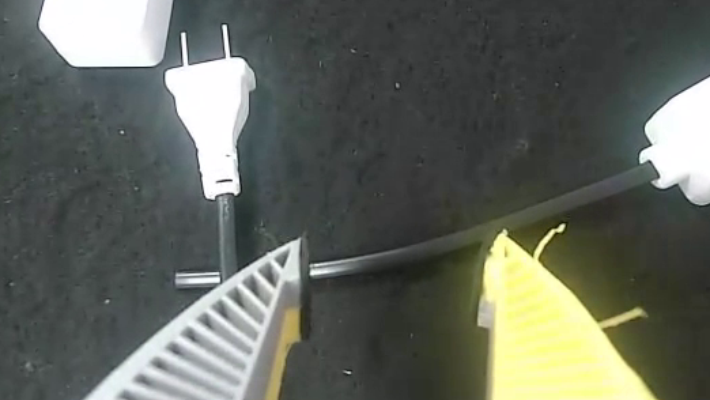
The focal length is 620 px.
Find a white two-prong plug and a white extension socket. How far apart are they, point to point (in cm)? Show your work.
White two-prong plug: pixel (211, 91), depth ≈ 17.9 cm
White extension socket: pixel (108, 3), depth ≈ 18.6 cm
Difference in the image plane ≈ 4.2 cm
Depth difference = 18.6 - 17.9 = 0.7 cm
Total distance = √(difference in the image plane² + depth difference²) = √(4.2² + 0.7²) = 4.3 cm
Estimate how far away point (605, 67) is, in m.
0.192
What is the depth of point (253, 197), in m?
0.183
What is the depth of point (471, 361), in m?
0.163
